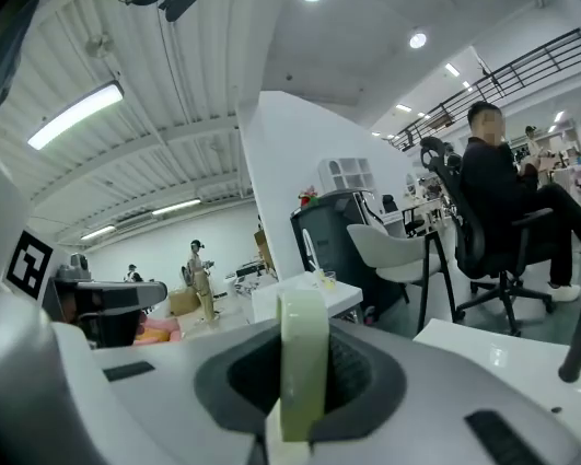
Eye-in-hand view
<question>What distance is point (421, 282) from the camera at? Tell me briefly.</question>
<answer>Roughly 2.2 ft.</answer>
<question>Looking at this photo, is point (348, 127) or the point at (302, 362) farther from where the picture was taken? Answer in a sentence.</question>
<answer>The more distant is point (348, 127).</answer>
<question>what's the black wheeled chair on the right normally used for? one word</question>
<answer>sitting</answer>
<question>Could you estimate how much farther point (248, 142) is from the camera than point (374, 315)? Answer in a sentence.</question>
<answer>I'd say 1.5 ft.</answer>
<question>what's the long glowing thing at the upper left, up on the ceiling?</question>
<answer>a ceiling light</answer>
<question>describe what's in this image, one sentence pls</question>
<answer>A wide-angle view from a gripper holding a pale upright object, in a bright white workshop or office with a person sitting in a black office chair on the right and others standing in the background.</answer>
